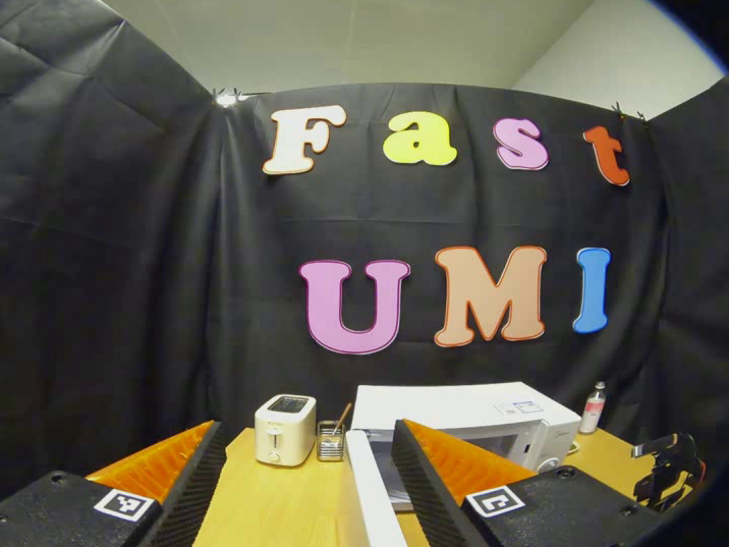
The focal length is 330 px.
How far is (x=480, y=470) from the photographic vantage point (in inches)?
3.84

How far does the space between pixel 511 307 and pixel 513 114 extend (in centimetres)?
75.6

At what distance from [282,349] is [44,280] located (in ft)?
2.244

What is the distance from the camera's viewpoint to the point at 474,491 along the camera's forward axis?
8.3 centimetres

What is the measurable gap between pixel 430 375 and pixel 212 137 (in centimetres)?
114.1

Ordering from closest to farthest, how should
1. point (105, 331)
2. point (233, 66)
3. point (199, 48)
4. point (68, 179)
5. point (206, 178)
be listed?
point (68, 179), point (105, 331), point (206, 178), point (199, 48), point (233, 66)

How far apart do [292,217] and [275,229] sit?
0.069 m

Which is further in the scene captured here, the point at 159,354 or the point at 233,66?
the point at 233,66

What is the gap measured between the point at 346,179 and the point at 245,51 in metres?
1.881

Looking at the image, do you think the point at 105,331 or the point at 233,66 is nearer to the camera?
the point at 105,331

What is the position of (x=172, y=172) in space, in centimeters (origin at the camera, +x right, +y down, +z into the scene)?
(-52.8, -33.1, 76.0)

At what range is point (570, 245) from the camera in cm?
87.3

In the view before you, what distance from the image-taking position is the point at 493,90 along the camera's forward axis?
38.73 inches

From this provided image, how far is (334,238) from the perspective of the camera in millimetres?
943

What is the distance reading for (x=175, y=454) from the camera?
0.096 m

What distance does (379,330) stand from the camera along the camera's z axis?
898mm

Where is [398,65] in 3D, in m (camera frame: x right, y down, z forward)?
(0.350, -1.807, 2.037)

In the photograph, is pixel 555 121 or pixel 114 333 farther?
pixel 555 121

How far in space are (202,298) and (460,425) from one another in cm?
80.0

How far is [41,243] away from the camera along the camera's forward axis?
34.0 cm

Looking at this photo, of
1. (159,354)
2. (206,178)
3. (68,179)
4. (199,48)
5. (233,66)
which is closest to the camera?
(68,179)

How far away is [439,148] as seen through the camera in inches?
37.62

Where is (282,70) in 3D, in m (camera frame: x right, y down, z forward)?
(-0.558, -1.823, 2.044)
